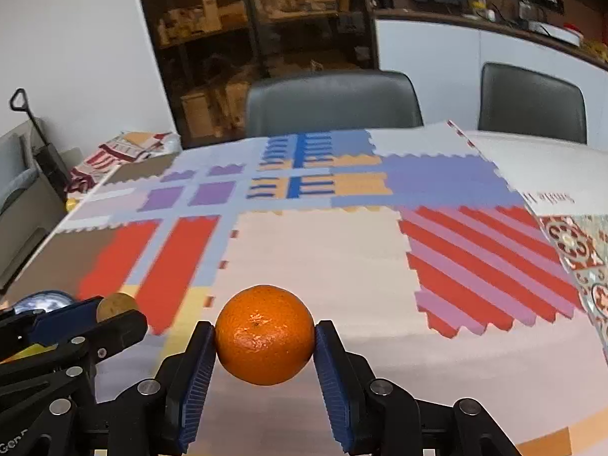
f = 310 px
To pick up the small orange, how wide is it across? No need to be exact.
37 mm
